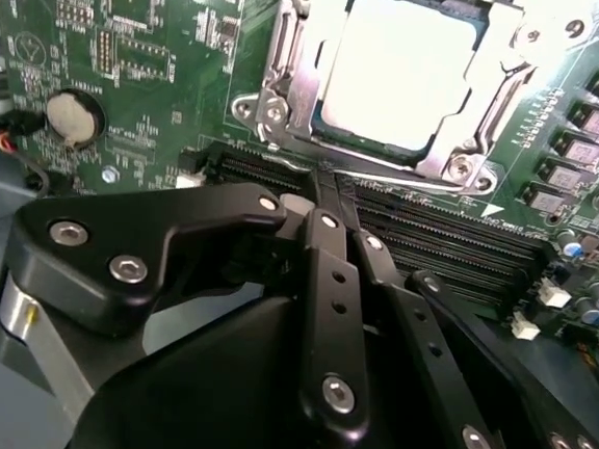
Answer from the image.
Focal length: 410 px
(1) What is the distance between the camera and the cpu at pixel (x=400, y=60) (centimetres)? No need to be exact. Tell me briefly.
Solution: Depth: 13cm.
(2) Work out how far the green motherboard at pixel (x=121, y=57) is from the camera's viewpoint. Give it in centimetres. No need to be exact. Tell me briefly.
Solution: 15cm from the camera.
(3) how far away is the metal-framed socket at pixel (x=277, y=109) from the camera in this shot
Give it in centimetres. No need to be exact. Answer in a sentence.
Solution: The depth is 15cm.
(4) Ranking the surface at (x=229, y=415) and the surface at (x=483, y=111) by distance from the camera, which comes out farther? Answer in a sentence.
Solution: It would be the surface at (x=483, y=111).
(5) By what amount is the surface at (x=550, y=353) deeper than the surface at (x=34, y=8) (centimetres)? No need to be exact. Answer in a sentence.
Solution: Depth difference is 4cm.
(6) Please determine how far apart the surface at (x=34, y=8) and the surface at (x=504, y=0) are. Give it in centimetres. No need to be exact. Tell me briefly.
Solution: Approximately 16cm.
